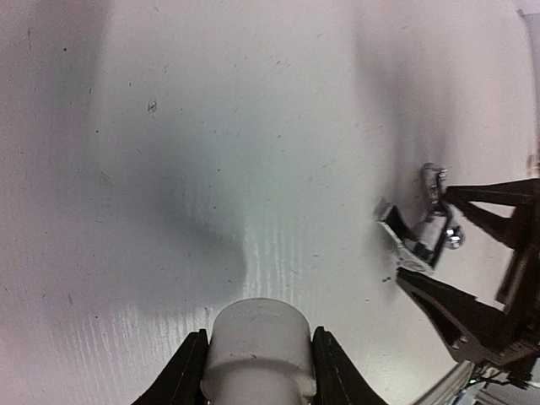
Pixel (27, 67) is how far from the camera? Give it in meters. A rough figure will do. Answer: Around 0.08 meters.
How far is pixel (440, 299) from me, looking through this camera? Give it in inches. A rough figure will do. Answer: Around 5 inches.
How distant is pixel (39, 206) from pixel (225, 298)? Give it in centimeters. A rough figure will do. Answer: Around 9 centimeters.
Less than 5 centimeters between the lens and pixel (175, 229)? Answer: No.
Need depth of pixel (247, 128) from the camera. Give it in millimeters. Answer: Around 123 millimeters.
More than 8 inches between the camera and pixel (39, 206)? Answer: No.
